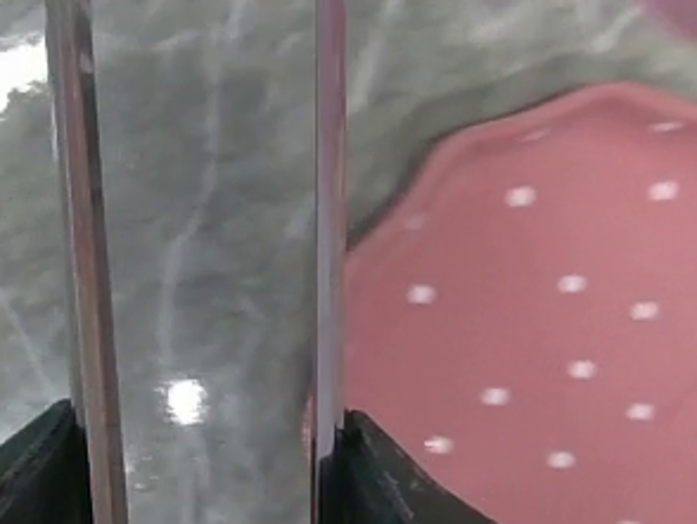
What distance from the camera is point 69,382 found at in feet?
0.906

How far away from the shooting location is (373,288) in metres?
0.293

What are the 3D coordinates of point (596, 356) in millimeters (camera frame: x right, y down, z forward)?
(83, 32, 322)

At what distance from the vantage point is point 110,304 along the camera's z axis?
27.9 cm

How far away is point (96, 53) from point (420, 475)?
0.195 meters

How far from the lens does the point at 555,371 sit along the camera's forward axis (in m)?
0.319

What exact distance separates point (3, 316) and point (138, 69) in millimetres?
84

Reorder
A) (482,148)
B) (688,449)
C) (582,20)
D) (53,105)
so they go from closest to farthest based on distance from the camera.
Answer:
(53,105) → (482,148) → (582,20) → (688,449)

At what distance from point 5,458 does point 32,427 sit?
0.047 ft

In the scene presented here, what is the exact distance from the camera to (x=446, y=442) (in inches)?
12.22

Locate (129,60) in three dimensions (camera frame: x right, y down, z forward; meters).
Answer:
(-0.065, -0.059, 0.271)

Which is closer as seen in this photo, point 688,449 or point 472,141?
point 472,141

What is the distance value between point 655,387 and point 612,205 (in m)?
0.067

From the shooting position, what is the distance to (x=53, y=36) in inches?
10.40

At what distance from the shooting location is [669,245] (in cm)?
32.4

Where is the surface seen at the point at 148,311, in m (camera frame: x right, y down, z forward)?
(-0.062, 0.015, 0.284)

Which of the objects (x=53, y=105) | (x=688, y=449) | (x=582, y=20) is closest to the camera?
(x=53, y=105)

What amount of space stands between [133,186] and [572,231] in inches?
5.59

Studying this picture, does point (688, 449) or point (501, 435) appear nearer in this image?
point (501, 435)

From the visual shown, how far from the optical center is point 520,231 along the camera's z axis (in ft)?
1.005

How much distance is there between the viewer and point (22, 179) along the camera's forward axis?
267 mm

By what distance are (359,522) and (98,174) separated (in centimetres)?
18.9

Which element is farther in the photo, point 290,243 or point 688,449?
point 688,449
